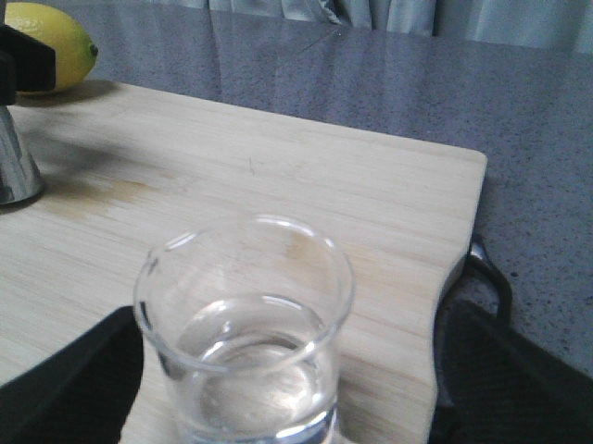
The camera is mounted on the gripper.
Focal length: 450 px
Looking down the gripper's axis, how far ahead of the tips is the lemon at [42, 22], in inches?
9.3
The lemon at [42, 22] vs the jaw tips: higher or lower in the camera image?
higher
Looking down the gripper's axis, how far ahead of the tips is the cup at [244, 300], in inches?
1.3
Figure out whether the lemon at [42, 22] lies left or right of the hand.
left
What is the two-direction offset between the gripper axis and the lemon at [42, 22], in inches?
left: 6.7; up: 3.2
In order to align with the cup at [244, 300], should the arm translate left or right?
left
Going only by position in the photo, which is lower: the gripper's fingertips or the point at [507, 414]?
the point at [507, 414]
